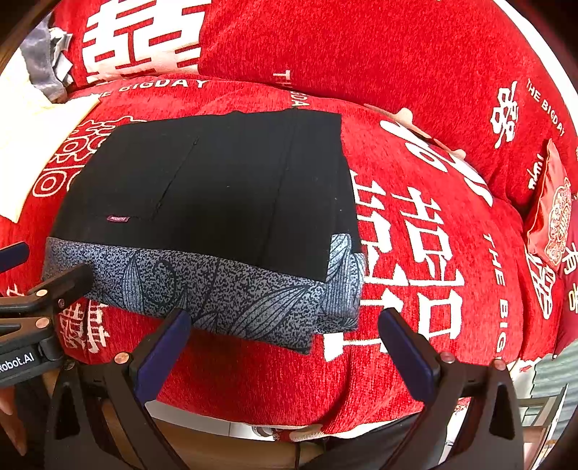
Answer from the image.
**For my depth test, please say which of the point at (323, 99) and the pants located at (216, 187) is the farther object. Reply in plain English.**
The point at (323, 99) is more distant.

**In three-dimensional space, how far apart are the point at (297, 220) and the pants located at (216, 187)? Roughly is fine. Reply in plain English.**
~58 mm

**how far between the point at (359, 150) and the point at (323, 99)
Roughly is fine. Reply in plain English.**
Roughly 179 mm.

